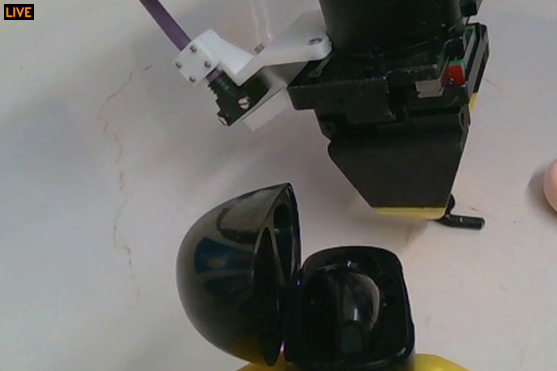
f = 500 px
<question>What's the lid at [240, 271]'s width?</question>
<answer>2.3 cm</answer>
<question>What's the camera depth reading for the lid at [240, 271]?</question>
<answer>7.6 cm</answer>
